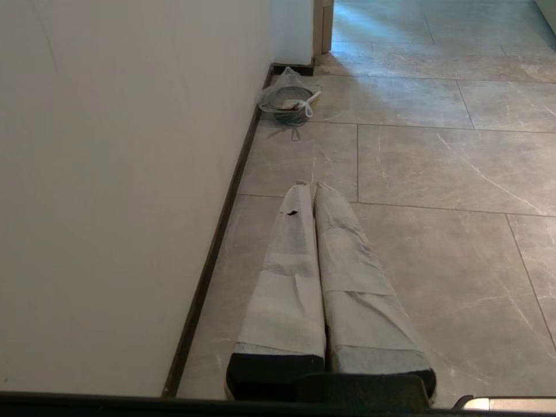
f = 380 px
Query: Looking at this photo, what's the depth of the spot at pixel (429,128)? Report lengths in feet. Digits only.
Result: 4.5
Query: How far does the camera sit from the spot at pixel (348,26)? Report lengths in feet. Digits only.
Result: 6.7
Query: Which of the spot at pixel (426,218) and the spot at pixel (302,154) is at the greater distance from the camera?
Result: spot at pixel (302,154)
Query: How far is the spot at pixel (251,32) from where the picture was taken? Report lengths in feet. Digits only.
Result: 4.1
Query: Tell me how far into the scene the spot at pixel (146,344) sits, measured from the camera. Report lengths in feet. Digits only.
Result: 2.1
